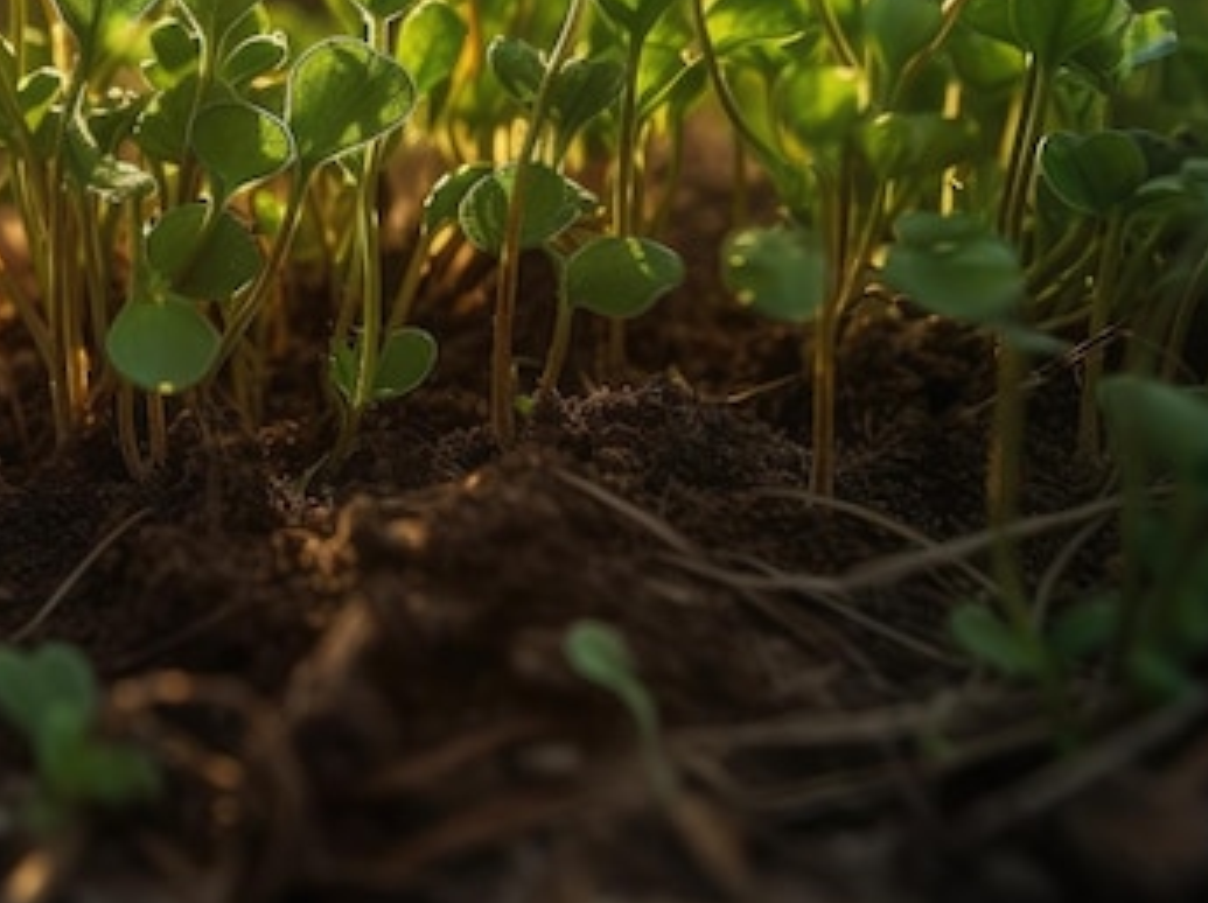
From the lens, the green seedling at (628,691) is about 222 millimeters away.
